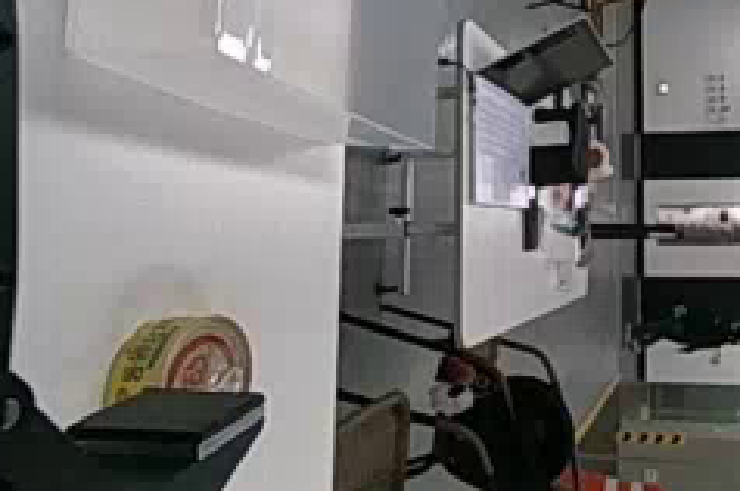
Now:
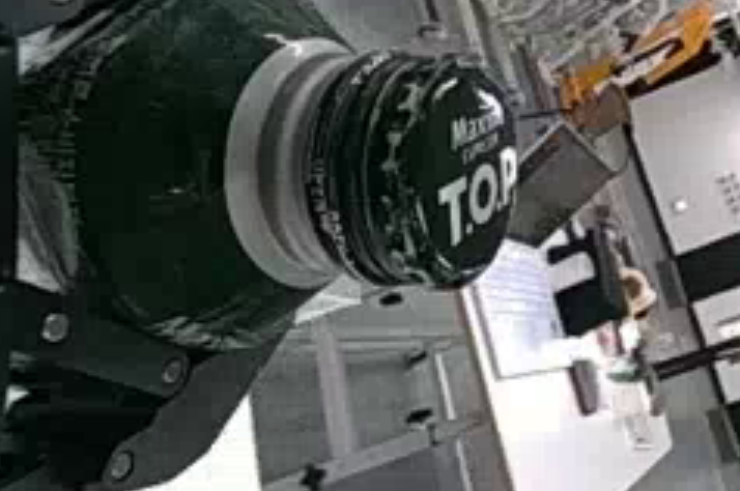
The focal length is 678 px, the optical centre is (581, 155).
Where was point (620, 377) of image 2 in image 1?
[561, 229]
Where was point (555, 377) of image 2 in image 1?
[512, 214]
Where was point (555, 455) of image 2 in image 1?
[496, 273]
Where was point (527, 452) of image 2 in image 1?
[477, 264]
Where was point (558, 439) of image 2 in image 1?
[501, 263]
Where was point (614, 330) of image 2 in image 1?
[569, 191]
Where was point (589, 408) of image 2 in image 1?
[530, 245]
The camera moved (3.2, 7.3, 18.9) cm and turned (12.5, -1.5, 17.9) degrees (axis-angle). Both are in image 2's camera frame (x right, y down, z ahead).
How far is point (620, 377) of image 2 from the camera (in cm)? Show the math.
Same point in image 1: (561, 229)
Lens distortion: small
Without the rotation = (561, 229) rotated by (-12.5, 1.5, -17.9) degrees = (627, 382)
Parallax in x = 627 - 620 = 7 px, too small to triangulate
Estimated depth ≈ 159.5 cm
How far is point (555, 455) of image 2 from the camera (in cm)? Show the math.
Same point in image 1: (496, 273)
Lens distortion: small
Without the rotation = (496, 273) rotated by (-12.5, 1.5, -17.9) degrees = (576, 451)
Parallax in x = 576 - 555 = 21 px
Pixels from centre = 576 - 581 = -5 px
Depth = (focal length · move right - pixels from centre · move ahead) / parallax = (678 · 3.2 - (-5) · 18.9) / 21 = (2169.6 - (-94.5)) / 21 = 2264.1 / 21 = 107.8 cm
